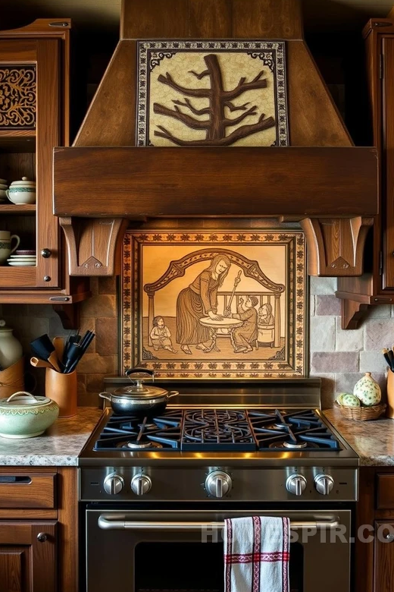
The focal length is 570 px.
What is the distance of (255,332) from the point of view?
2580 millimetres

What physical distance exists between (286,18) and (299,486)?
1.73 metres

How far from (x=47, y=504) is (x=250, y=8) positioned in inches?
77.7

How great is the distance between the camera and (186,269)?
101 inches

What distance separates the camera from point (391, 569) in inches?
75.5

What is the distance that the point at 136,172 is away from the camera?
6.72 ft

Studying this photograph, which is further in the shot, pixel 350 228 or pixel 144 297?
pixel 144 297

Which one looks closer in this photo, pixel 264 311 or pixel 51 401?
pixel 51 401

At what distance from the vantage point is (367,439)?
212cm

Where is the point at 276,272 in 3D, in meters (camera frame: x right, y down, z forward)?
(0.36, -0.10, 2.58)

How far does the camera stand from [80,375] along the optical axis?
2.59 metres

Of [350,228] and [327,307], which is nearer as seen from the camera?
[350,228]

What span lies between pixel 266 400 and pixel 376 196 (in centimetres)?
101

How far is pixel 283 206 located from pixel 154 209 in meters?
0.46

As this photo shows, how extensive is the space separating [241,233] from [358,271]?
61cm

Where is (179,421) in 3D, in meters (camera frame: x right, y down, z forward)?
(-0.07, 0.50, 2.27)

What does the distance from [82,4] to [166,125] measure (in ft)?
2.10

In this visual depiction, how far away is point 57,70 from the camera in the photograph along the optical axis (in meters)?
2.19

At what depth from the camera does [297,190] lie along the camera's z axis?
6.74 ft

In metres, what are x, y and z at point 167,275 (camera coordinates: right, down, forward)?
(-0.13, -0.09, 2.58)

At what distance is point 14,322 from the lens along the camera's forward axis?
2.61 metres
